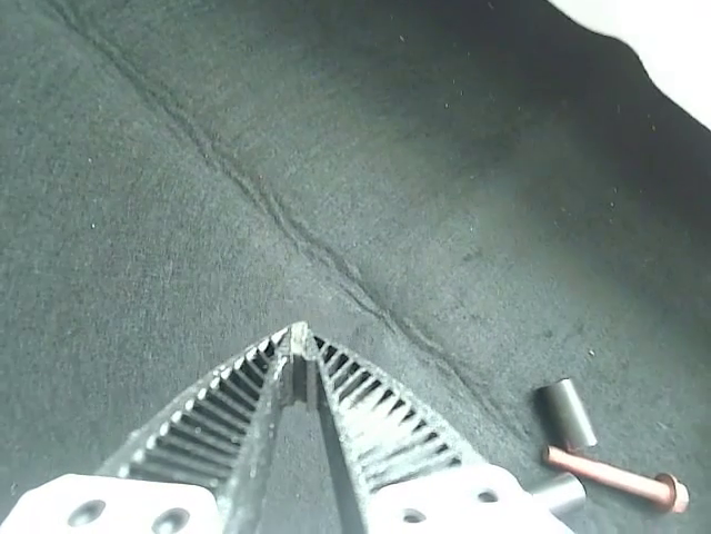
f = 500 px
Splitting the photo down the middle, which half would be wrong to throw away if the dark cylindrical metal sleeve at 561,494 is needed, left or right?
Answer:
right
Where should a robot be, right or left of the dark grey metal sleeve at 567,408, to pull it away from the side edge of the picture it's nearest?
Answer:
left
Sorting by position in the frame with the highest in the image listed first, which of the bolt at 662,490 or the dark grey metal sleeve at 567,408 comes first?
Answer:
the dark grey metal sleeve
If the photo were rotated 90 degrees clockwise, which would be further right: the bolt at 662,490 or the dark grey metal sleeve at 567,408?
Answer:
the dark grey metal sleeve
